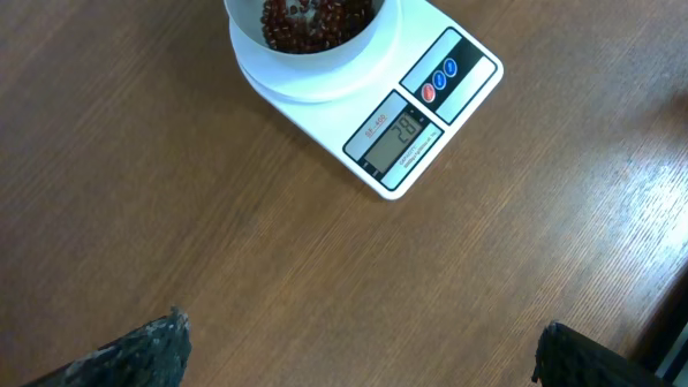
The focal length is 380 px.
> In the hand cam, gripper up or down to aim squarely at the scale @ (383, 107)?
up
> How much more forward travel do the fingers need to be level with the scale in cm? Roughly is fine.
25
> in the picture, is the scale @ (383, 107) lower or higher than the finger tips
higher
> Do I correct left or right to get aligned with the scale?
right
